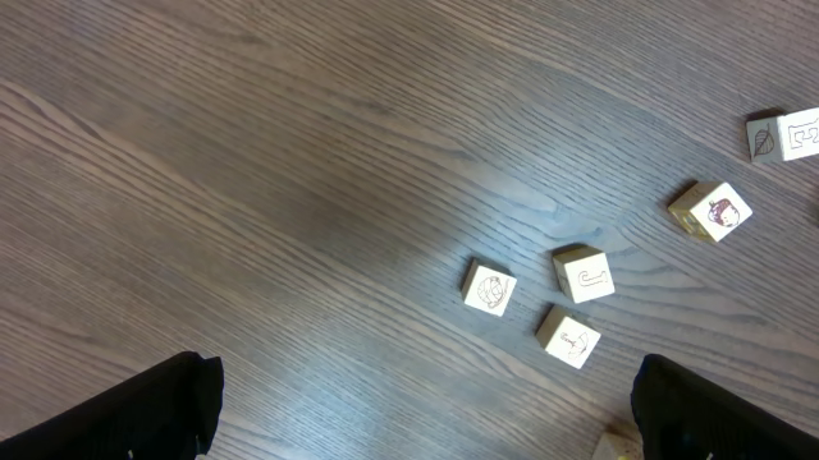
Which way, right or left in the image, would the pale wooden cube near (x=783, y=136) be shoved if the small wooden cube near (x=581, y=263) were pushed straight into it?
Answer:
right
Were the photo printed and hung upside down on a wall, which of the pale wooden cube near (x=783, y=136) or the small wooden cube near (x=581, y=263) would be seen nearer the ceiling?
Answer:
the small wooden cube
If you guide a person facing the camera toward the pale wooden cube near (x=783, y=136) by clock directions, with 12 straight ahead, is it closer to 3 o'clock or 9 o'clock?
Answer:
9 o'clock
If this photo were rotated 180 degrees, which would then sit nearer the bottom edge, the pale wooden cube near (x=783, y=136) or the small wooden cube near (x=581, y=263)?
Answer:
the pale wooden cube
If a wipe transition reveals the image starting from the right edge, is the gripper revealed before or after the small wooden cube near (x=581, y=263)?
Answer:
after
